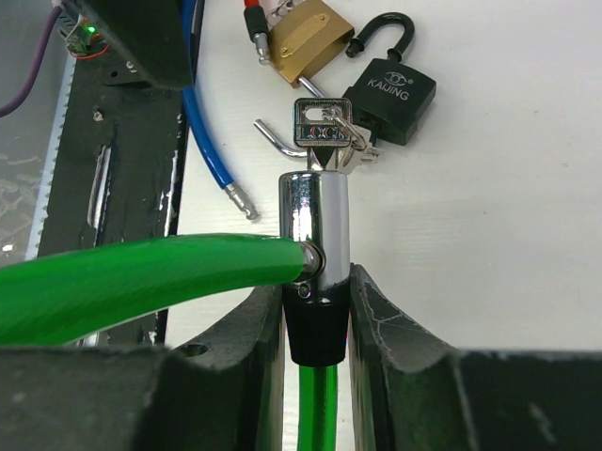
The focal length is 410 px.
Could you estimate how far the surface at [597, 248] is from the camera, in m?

About 0.245 meters

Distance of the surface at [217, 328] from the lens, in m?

About 0.090 meters

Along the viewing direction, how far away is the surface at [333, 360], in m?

About 0.118 meters

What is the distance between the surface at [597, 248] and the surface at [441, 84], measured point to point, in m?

About 0.156 meters

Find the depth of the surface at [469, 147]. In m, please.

About 0.282 meters

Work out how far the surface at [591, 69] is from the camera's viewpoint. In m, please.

About 0.275 meters

